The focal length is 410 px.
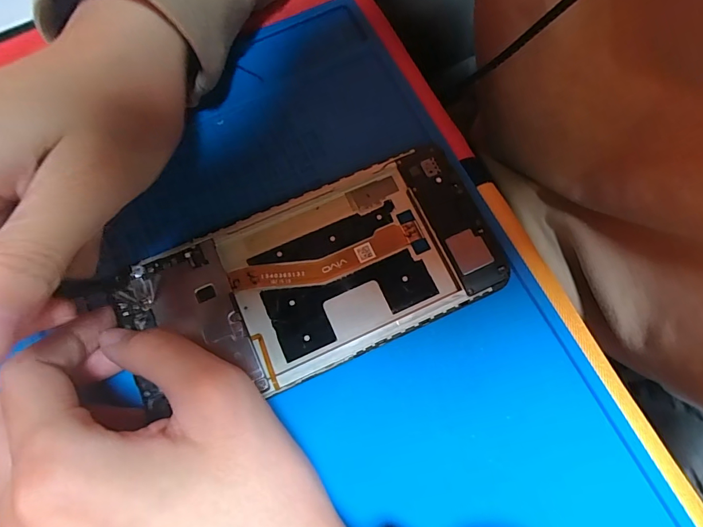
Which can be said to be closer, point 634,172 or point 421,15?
point 634,172

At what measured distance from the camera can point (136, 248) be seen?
172 mm

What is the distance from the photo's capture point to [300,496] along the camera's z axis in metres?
0.120

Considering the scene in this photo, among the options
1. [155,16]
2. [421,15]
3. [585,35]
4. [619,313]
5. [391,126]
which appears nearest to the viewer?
[155,16]

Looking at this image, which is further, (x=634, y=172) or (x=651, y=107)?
(x=634, y=172)

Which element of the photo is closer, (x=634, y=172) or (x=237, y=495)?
(x=237, y=495)

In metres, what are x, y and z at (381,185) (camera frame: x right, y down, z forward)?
(0.013, -0.034, 0.181)

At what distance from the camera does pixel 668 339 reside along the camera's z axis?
0.269m

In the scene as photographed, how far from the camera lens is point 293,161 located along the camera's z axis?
18.6cm

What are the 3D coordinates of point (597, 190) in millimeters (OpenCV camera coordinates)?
(176, -52, 294)

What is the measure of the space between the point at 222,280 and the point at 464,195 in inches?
4.18

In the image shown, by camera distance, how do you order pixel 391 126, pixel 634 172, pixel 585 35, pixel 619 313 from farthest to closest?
pixel 619 313, pixel 634 172, pixel 585 35, pixel 391 126

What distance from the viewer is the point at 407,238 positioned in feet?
0.569

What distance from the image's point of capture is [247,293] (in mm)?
167

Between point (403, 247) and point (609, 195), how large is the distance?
0.659ft

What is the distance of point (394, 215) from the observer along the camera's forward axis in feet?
0.579

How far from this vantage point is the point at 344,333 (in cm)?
16.4

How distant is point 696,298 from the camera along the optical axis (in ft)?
0.860

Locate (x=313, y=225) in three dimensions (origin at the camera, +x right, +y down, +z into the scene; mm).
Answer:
(-16, -16, 176)

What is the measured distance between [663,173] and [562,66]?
0.296 ft

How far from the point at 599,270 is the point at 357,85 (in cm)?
24.2

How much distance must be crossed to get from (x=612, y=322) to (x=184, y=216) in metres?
0.306

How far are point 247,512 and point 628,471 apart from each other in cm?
14.1
